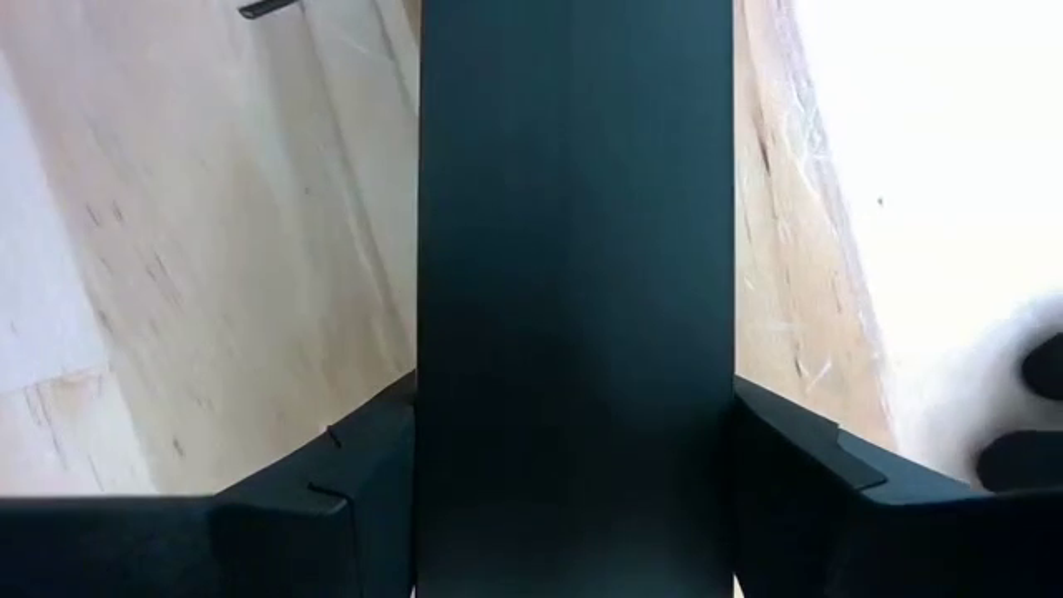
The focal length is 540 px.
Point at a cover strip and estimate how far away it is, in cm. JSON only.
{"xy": [573, 249], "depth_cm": 8.0}
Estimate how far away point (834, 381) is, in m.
0.143
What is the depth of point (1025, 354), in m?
0.149
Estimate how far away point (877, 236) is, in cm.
14.4
